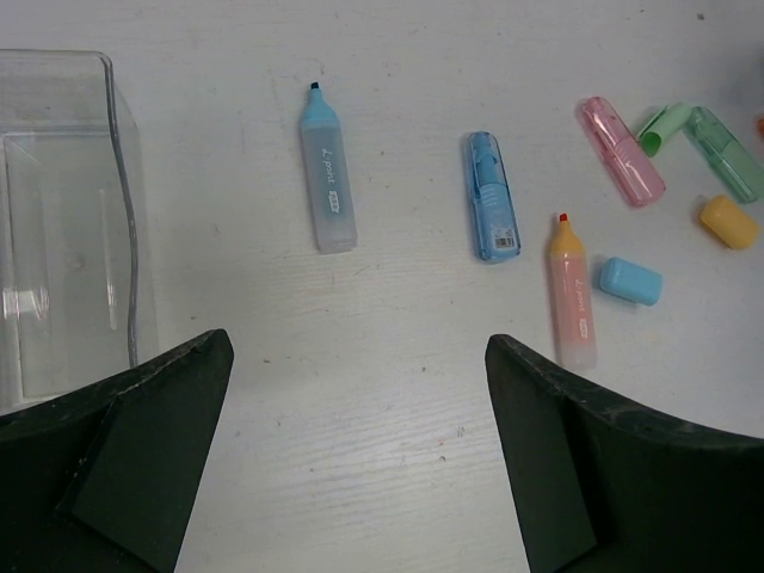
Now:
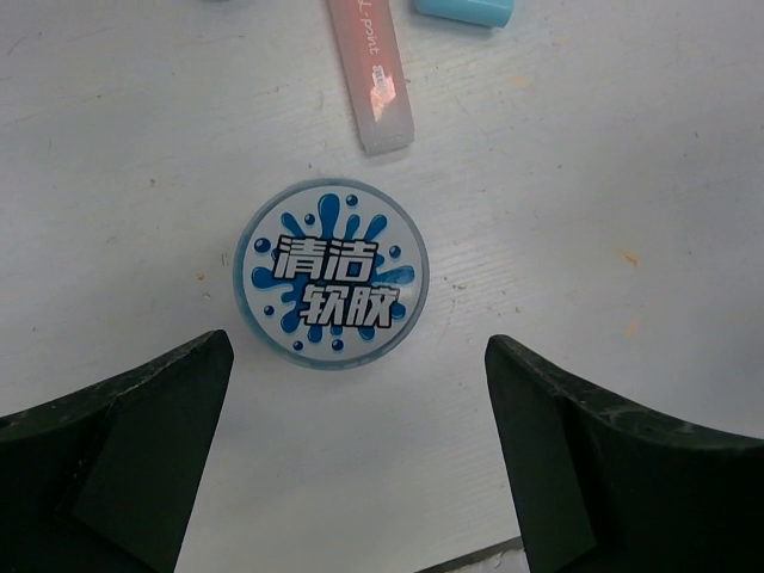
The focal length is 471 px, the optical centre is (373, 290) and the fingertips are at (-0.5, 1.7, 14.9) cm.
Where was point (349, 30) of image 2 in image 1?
[566, 295]
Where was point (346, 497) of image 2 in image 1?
out of view
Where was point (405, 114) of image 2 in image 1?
[593, 347]
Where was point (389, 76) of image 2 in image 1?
[588, 326]
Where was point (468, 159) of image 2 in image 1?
[620, 380]
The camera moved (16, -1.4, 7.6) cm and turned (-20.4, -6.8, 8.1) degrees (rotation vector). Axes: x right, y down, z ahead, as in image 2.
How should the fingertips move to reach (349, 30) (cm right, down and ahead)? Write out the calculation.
In image 1: (566, 295)
Lens distortion: small
With the camera's turn undone = (566, 295) rotated by (20.4, 6.8, -8.1) degrees = (639, 79)
Shift in x = 639 - 349 = 290 px
Pixels from centre = 639 - 373 = 266 px
Depth = (focal length × move right - pixels from centre × move ahead) / shift = (471 × 16 - 266 × 7.6) / 290 = (7536 - 2021.6) / 290 = 5514.4 / 290 = 19.0 cm
Right of the camera = (x - centre x) × depth / focal length = (349 - 373) × 19.0 / 471 = -1.0 cm
Down from the camera = (y - centre y) × depth / focal length = (30 - 290) × 19.0 / 471 = -10.5 cm
From the fingertips = (right, down, depth) - fingertips = (-1.0, -10.5, 19.0) - (-0.5, 1.7, 14.9) = (-0.5, -12.2, 4.1) cm
Between the fingers? no
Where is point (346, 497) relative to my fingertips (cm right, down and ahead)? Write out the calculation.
In image 1: out of view, so can't triangulate
Depth by eye ≈ 25.1 cm
Right of the camera = (x - centre x) × depth / focal length = (346 - 373) × 25.1 / 471 = -1.4 cm
Down from the camera = (y - centre y) × depth / focal length = (497 - 290) × 25.1 / 471 = 11.0 cm
From the fingertips = (right, down, depth) - fingertips = (-1.4, 11.0, 25.1) - (-0.5, 1.7, 14.9) = (-0.9, 9.3, 10.2) cm
Between the fingers? no
